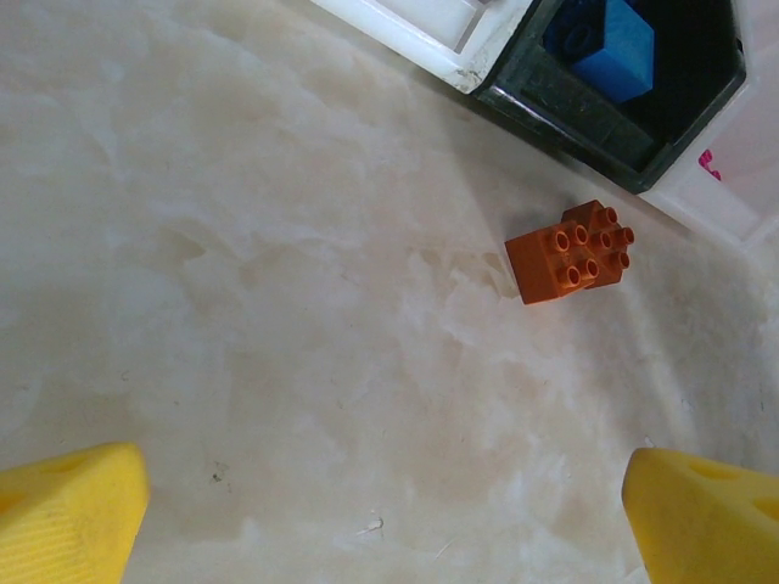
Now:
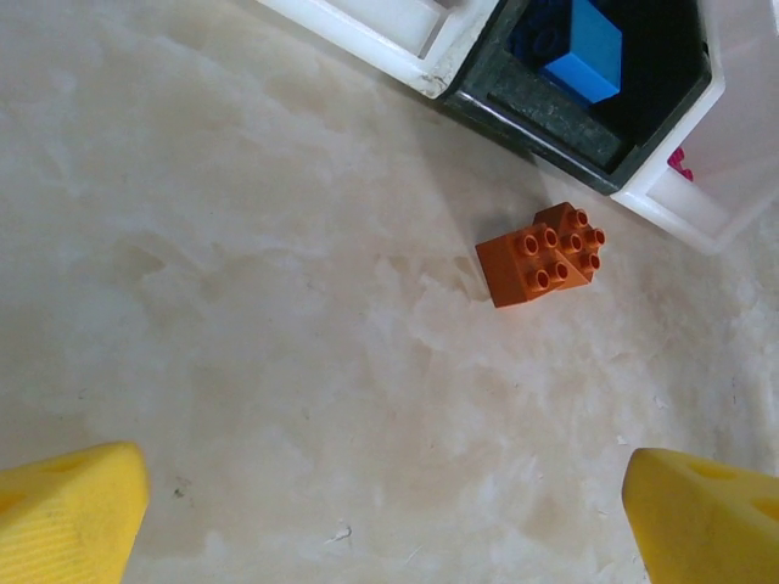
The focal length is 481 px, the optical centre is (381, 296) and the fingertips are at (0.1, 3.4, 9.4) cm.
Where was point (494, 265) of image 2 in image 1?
[523, 261]
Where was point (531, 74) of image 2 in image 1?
[564, 70]
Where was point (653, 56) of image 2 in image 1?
[685, 54]
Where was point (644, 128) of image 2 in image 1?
[676, 126]
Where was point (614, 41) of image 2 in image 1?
[647, 39]
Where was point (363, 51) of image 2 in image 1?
[399, 45]
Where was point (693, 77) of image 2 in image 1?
[726, 75]
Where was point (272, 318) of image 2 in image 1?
[307, 307]
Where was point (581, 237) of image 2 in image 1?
[610, 235]
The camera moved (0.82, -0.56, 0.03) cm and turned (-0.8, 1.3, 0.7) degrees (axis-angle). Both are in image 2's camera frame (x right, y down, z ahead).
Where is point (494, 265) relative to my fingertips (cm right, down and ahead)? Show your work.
In image 1: (523, 261)
Lens distortion: small
Without the rotation = (523, 261) rotated by (0.8, -1.3, -0.7) degrees = (511, 253)
Disparity in x = 511 - 494 = 17 px
Pixels from centre = 511 - 381 = 130 px
Depth = (focal length · move right - pixels from centre · move ahead) / disparity = (481 · 0.82 - 130 · 0.03) / 17 = (394.42 - 3.9) / 17 = 390.52 / 17 = 23.0 cm
Right of the camera = (x - centre x) · depth / focal length = (494 - 381) · 23.0 / 481 = 5.4 cm
Down from the camera = (y - centre y) · depth / focal length = (265 - 296) · 23.0 / 481 = -1.5 cm
Offset = (right, down, depth) - fingertips = (5.4, -1.5, 23.0) - (0.1, 3.4, 9.4) = (5.3, -4.9, 13.6) cm
Is that point where the fingertips would close? no
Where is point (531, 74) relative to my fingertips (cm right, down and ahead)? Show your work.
In image 1: (564, 70)
Lens distortion: small
Without the rotation = (564, 70) rotated by (0.8, -1.3, -0.7) degrees = (550, 62)
Disparity in x = 550 - 531 = 19 px
Pixels from centre = 550 - 381 = 169 px
Depth = (focal length · move right - pixels from centre · move ahead) / disparity = (481 · 0.82 - 169 · 0.03) / 19 = (394.42 - 5.07) / 19 = 389.35 / 19 = 20.5 cm
Right of the camera = (x - centre x) · depth / focal length = (531 - 381) · 20.5 / 481 = 6.4 cm
Down from the camera = (y - centre y) · depth / focal length = (74 - 296) · 20.5 / 481 = -9.5 cm
Offset = (right, down, depth) - fingertips = (6.4, -9.5, 20.5) - (0.1, 3.4, 9.4) = (6.3, -12.9, 11.1) cm
Is that point where the fingertips would close? no
